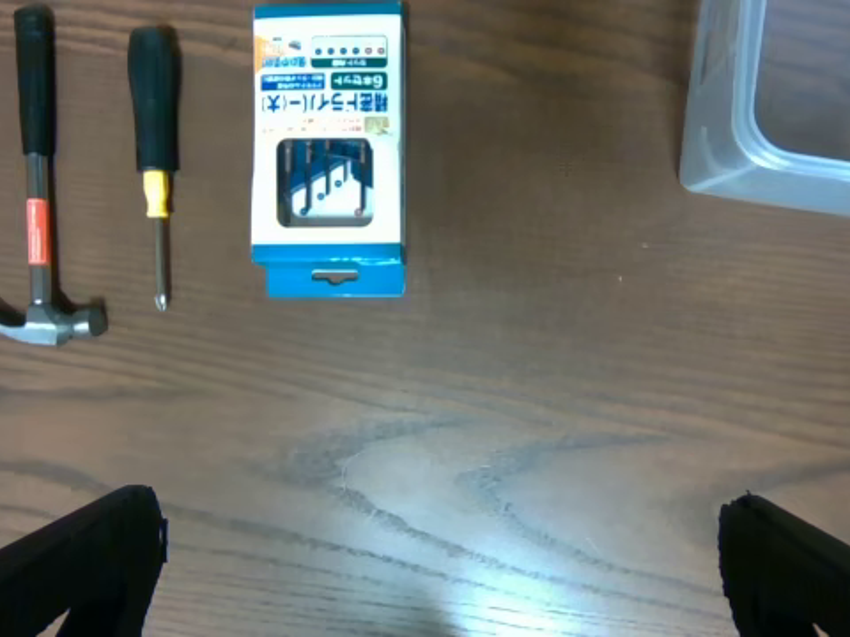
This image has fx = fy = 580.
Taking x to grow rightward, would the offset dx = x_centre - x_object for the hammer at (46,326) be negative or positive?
positive
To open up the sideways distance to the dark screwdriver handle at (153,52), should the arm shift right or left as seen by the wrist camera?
right
